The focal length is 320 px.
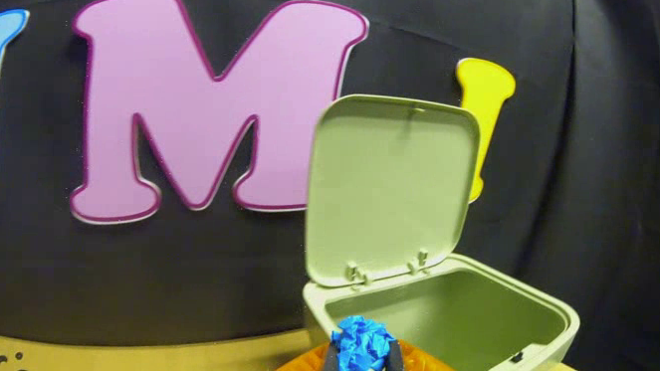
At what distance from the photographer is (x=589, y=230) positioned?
553 mm

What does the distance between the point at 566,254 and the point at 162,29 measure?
918 mm

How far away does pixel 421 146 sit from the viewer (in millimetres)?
281

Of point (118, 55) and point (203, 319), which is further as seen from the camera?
point (203, 319)

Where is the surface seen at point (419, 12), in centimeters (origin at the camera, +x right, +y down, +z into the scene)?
(12.4, -29.4, 39.5)

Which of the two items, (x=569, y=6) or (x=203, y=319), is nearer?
(x=203, y=319)

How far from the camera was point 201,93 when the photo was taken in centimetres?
34.0

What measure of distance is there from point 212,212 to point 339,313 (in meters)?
0.223

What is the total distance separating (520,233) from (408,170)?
1.874ft

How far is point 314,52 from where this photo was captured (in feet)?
1.220

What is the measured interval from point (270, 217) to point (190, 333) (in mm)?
293

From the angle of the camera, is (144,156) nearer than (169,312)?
Yes

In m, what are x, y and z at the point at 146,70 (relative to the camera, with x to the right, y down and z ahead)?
(-0.213, -0.154, 0.303)

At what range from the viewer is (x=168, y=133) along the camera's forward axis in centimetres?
34.0

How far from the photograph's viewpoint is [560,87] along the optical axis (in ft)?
1.907

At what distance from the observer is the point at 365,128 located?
0.257 m

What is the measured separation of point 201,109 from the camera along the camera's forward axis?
34.6 cm
